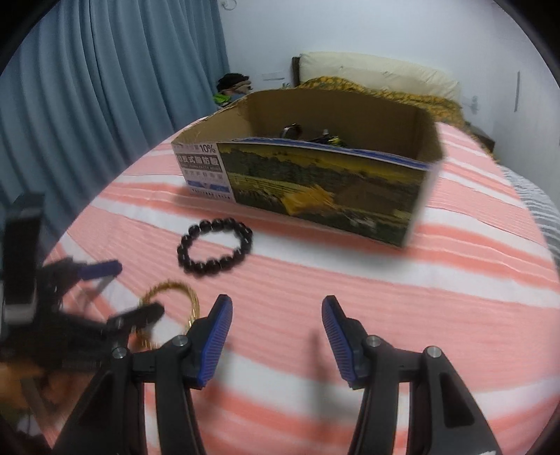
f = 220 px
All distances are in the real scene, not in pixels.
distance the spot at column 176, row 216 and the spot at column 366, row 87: 213.0 cm
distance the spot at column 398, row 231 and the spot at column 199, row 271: 17.9 cm
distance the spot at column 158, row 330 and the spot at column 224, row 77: 263.3 cm
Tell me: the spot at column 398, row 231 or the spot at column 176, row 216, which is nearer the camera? the spot at column 398, row 231
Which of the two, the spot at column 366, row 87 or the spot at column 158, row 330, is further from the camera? the spot at column 366, row 87
